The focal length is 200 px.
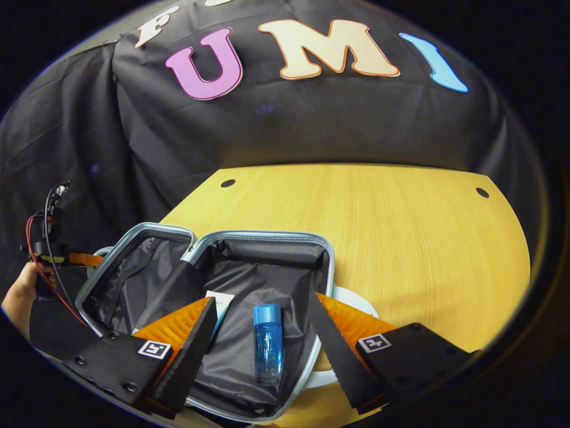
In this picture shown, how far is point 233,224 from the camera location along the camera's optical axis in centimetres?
45.4

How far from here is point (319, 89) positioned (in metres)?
0.451

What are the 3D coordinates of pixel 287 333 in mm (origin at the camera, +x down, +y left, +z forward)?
(194, -9, 225)

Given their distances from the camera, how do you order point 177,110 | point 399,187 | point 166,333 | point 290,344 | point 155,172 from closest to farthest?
1. point 166,333
2. point 290,344
3. point 399,187
4. point 177,110
5. point 155,172

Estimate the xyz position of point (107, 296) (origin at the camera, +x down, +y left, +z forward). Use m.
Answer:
(0.213, 0.394, 0.248)

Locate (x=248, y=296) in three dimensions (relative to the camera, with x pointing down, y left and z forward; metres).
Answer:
(0.152, 0.056, 0.279)

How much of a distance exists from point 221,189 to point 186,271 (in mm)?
391

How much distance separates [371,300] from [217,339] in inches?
9.57

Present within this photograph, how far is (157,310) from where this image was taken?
204mm

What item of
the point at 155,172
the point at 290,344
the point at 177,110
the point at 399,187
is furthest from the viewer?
the point at 155,172

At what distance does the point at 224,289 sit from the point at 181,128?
2.195 feet

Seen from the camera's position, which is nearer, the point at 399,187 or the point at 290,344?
the point at 290,344

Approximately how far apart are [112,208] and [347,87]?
1059 mm

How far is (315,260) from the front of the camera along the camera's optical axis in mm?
286

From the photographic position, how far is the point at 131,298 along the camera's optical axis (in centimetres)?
25.3

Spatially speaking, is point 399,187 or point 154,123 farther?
point 154,123

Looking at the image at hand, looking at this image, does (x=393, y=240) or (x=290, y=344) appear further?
(x=393, y=240)

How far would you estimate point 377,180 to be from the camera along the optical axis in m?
0.509

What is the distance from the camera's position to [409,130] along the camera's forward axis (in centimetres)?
46.7

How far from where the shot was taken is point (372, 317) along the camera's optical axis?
0.098m

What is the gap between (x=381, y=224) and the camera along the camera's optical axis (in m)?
0.371

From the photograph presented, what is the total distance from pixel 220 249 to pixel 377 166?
55.9cm

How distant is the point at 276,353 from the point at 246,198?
1.467 ft
